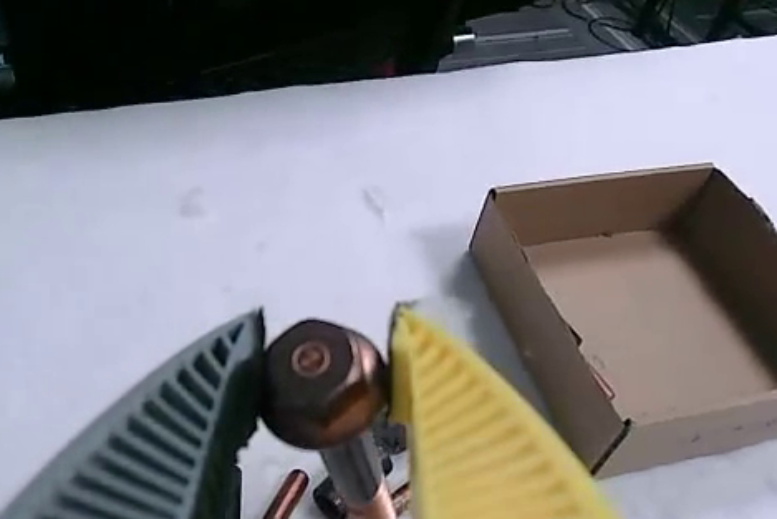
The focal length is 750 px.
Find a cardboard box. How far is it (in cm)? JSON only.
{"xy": [673, 332], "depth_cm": 41.3}
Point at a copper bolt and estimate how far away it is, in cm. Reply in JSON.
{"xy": [290, 493], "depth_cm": 31.6}
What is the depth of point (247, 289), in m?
0.399
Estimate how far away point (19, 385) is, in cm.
34.5
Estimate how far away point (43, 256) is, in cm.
39.9
